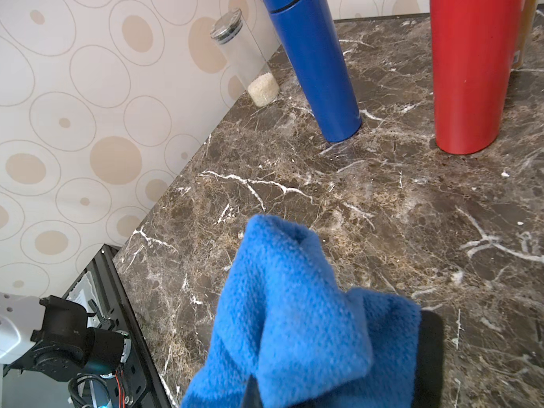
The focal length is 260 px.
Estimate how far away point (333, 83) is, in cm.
35.0
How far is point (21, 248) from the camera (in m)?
0.564
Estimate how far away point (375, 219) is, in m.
0.339
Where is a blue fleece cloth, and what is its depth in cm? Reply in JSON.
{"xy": [326, 345], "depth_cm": 7.0}
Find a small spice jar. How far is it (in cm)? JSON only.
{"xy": [232, 36], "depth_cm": 47.2}
